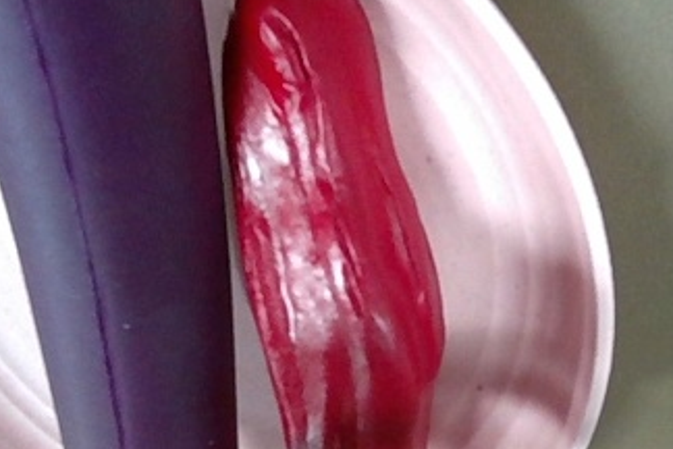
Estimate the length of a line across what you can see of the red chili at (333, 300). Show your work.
Actual size ≈ 3.5 cm
Opposite edges: (253, 306), (439, 293)
Size in the image = √((439 - 253)² + (306 - 293)²) = 186 px
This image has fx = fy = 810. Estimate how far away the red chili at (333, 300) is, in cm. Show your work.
Depth = focal length × actual size / size in the image = 810 × 3.5 / 186 = 15.2 cm
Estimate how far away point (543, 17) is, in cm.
15.3
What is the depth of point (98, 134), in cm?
12.3
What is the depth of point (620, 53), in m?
0.152
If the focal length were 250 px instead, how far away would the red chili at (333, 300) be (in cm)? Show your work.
Depth = focal length × actual size / size in the image = 250 × 3.5 / 186 = 4.7 cm
